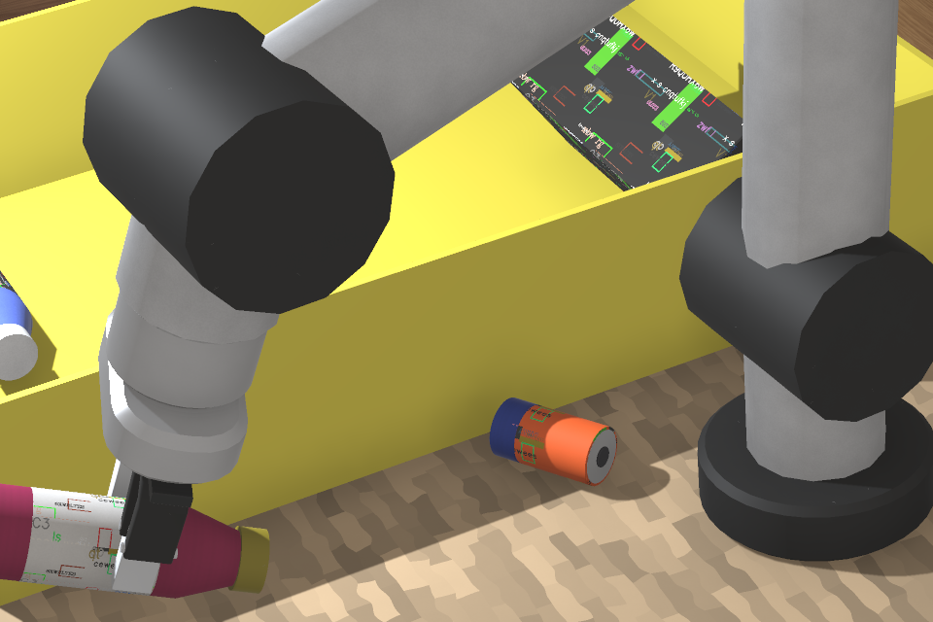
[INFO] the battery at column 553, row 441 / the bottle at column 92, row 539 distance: 33cm
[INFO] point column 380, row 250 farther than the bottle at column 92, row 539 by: 48cm
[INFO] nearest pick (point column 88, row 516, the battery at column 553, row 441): point column 88, row 516
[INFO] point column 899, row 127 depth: 169cm
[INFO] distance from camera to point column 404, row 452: 163cm
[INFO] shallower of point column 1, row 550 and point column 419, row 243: point column 1, row 550
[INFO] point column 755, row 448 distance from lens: 155cm
